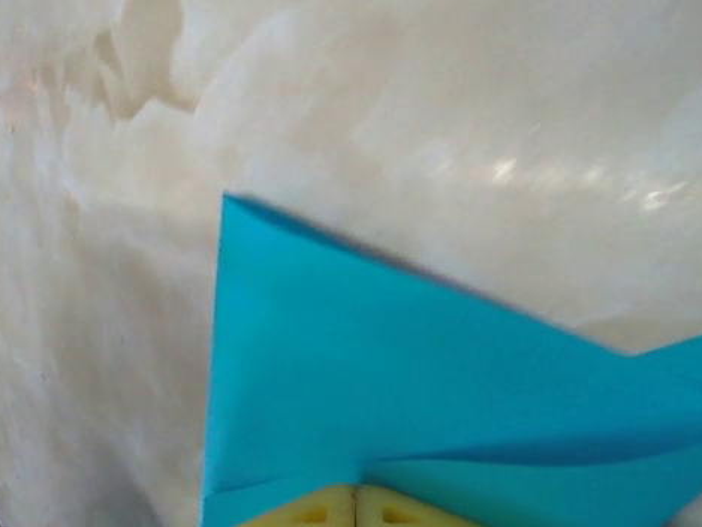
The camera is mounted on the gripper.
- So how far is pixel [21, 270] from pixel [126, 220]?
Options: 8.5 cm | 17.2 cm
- 8.5 cm
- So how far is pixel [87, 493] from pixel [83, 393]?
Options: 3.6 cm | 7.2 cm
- 3.6 cm
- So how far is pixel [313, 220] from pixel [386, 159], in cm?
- 1.8 cm
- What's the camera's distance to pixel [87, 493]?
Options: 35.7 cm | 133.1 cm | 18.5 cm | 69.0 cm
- 18.5 cm
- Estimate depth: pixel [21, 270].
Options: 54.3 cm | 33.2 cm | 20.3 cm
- 20.3 cm
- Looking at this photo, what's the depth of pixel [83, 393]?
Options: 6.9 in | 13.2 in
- 6.9 in
